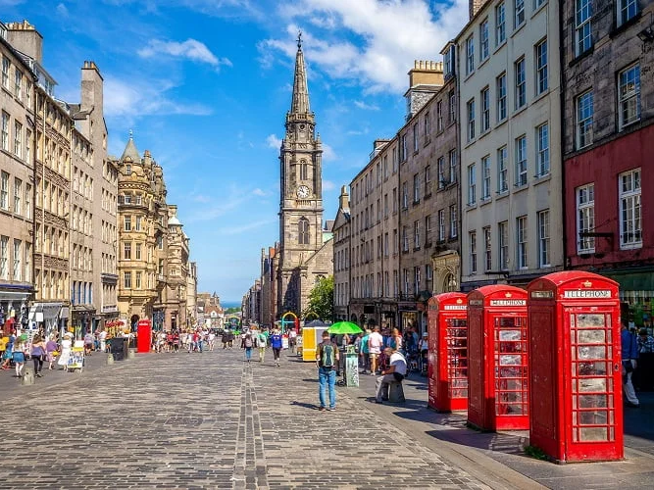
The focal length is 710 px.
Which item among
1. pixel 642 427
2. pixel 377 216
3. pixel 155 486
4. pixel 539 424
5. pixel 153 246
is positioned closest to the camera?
pixel 155 486

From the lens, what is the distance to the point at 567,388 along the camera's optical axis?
10257 millimetres

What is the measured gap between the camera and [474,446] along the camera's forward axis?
38.8ft

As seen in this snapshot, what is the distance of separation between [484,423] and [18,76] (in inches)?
1386

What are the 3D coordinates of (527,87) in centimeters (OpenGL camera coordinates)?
(729, 574, -2580)

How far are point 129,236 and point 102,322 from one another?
12.5 metres

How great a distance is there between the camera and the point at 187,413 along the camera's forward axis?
16040mm

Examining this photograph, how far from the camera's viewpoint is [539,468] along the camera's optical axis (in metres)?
10.0

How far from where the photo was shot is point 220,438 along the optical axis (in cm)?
1268

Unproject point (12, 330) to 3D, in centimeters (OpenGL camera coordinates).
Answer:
(-1636, -446, -3672)

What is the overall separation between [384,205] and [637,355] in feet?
111

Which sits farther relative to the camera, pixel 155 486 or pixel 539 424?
pixel 539 424

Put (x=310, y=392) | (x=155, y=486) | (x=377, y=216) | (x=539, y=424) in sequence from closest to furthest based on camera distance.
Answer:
(x=155, y=486) → (x=539, y=424) → (x=310, y=392) → (x=377, y=216)

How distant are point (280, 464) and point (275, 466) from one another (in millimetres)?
209

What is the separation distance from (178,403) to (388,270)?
31.9 metres

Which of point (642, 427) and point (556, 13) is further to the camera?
point (556, 13)

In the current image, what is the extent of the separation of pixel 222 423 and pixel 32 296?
30235 millimetres

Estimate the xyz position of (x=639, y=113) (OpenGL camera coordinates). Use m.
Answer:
(8.40, 3.54, -19.00)

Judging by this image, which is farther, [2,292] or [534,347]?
[2,292]

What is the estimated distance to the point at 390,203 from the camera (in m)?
48.3

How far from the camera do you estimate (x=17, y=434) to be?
12996 millimetres

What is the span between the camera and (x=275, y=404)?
18044mm

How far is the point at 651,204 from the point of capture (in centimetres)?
1828
